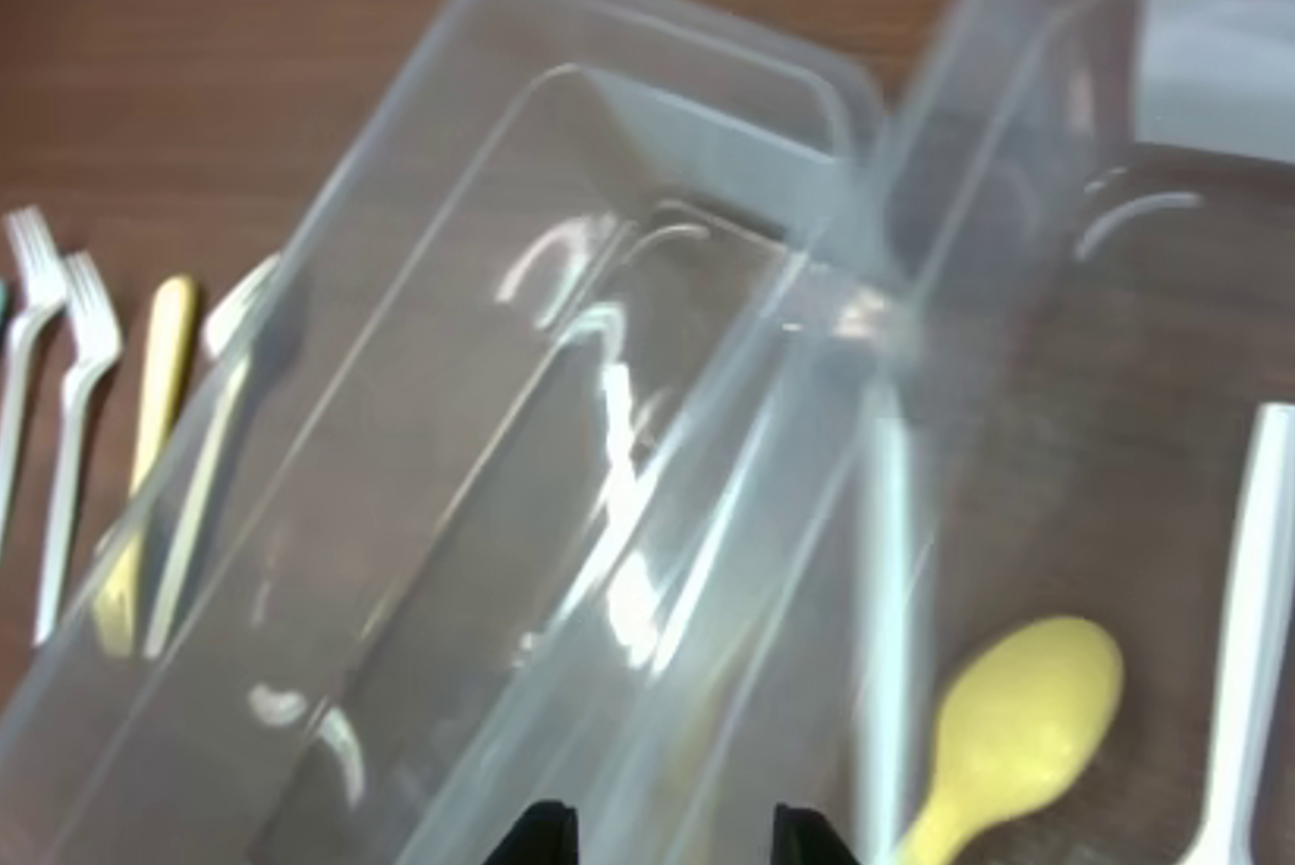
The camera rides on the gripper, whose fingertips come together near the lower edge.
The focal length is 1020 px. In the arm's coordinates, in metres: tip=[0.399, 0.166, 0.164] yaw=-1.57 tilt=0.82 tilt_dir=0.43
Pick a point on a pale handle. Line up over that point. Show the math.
Pale handle: pixel (1271, 485)
Going straight down, the gripper lands at: (965, 818)
Offset right in the image ≈ 0.075 m
Offset up in the image ≈ 0.073 m
Image right, in the arm's axes = (cos(yaw), sin(yaw)) = (cos(-1.57), sin(-1.57)) = (0.001, -1.000)
Image up, in the arm's axes = (-sin(yaw), cos(yaw)) = (1.000, 0.001)
Move = offset right * image right + offset up * image up = 0.075 * (0.001, -1.000) + 0.073 * (1.000, 0.001) = (0.073, -0.075) m
New position = tip + move = (0.399, 0.166) + (0.073, -0.075) = (0.472, 0.091) m
Length of the move = sqrt(0.073^2 + (-0.075)^2) = 0.105 m
Lined up already (within 0.02 m)? 0.105 >= 0.02, so no
